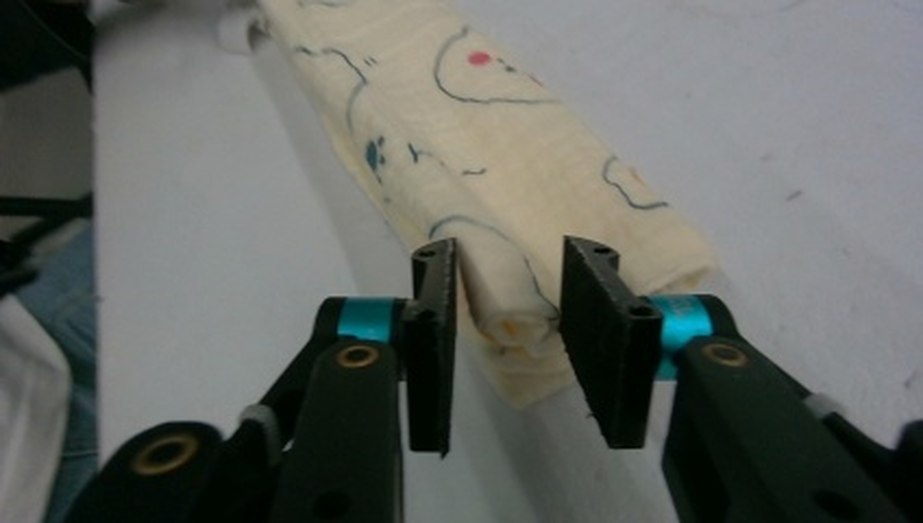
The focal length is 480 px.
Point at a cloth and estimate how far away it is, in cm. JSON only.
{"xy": [480, 164], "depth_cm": 13.7}
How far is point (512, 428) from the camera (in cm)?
12.0
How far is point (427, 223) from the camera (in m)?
0.12
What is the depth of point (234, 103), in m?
0.24
